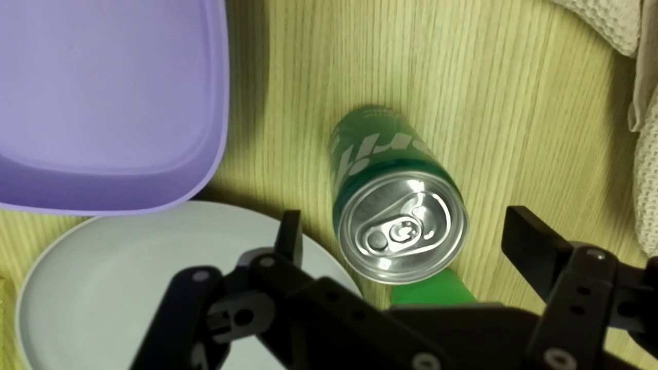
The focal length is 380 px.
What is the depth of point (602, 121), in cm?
24.6
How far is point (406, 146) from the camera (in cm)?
16.5
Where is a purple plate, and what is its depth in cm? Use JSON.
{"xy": [115, 63], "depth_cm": 22.0}
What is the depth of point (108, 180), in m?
0.240
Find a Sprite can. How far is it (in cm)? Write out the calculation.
Pixel: (401, 217)
Edge pixels: (333, 213), (448, 174)
Size in pixels = √((448 − 333)² + (213 − 174)²) = 121 px
Real size ≈ 5.0 cm
Depth = focal length × real size / size in pixels = 380 × 5.0 / 121 = 15.7 cm
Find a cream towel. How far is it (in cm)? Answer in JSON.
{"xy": [622, 19], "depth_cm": 20.8}
